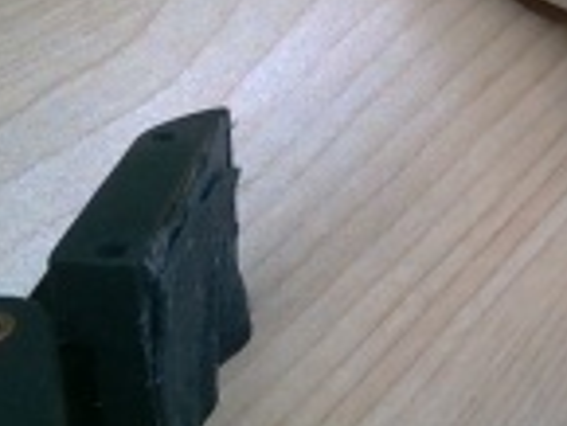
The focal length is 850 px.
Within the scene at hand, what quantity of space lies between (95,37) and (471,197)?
0.073 m

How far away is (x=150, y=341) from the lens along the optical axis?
0.075 meters

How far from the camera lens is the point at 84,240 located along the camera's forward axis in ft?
0.250

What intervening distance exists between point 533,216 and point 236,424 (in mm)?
69

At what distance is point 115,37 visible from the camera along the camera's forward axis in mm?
148

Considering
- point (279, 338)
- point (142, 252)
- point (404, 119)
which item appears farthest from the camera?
point (404, 119)

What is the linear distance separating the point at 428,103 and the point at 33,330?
0.349 feet

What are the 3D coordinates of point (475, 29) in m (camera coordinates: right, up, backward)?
(0.040, 0.038, -0.171)

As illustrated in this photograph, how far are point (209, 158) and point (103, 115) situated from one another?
2.14 inches

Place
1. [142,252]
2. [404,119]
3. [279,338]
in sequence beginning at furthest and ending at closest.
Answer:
[404,119] → [279,338] → [142,252]

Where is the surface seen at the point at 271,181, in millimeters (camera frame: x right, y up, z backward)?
(-2, 6, -147)

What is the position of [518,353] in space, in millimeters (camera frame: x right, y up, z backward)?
(42, -25, -149)

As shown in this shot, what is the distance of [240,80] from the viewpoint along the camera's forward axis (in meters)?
0.152

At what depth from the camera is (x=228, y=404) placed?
0.436 feet

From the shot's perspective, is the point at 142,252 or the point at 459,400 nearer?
the point at 142,252

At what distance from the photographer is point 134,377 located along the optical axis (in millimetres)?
75

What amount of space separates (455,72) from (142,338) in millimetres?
110

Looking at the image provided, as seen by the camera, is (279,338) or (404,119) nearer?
(279,338)

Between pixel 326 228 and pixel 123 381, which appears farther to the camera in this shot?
pixel 326 228

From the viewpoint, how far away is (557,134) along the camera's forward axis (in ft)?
0.550

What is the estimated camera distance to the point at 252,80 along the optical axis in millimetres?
153

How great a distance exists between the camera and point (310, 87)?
0.156m
